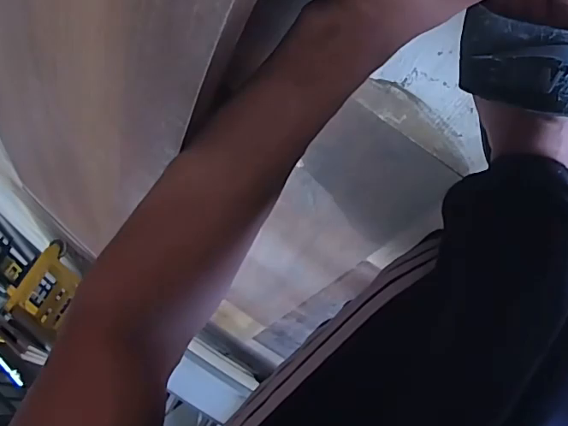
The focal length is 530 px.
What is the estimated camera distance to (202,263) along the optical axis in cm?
32.4

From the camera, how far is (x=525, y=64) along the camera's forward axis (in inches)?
12.94

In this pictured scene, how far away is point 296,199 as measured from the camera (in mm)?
847

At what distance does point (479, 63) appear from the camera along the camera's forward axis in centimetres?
36.8

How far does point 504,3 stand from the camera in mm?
328

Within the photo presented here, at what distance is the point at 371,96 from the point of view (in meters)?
0.55

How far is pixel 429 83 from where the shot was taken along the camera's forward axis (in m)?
0.49

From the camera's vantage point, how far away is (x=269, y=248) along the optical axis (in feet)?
3.73
